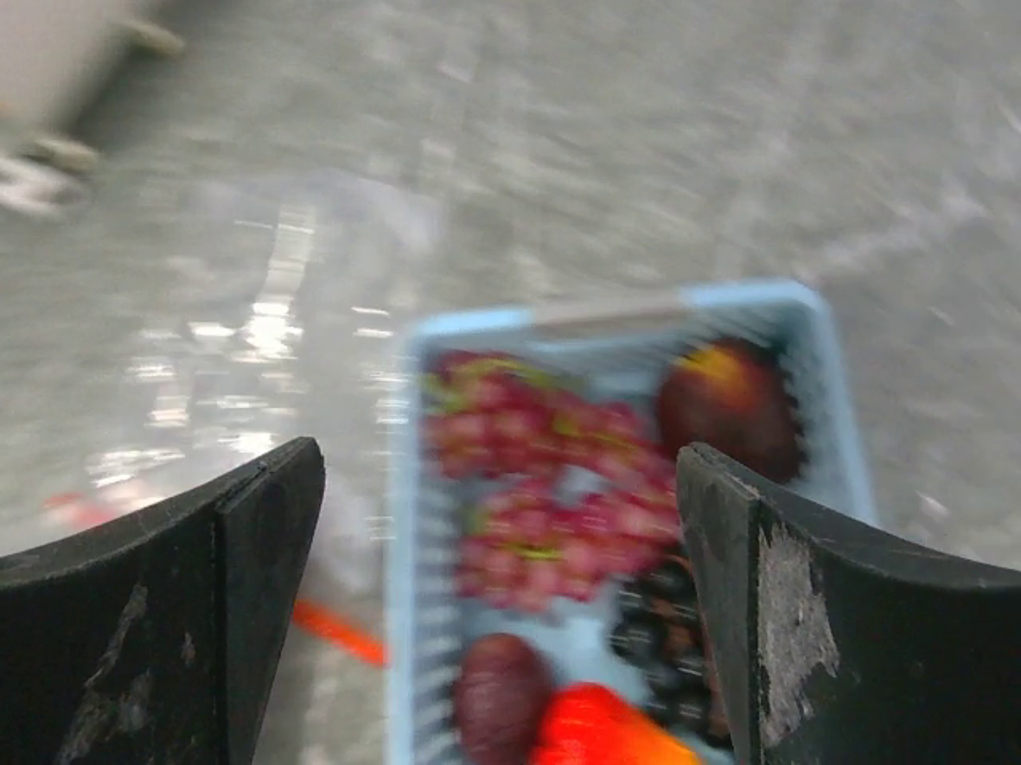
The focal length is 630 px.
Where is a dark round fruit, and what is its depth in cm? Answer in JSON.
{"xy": [672, 582], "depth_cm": 31.3}
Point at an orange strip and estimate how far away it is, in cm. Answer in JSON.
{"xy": [310, 617], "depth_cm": 37.1}
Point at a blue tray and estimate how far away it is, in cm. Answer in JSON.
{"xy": [618, 341], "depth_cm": 34.1}
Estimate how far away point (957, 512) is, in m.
0.34
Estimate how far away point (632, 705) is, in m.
0.33
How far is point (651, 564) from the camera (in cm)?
31.7
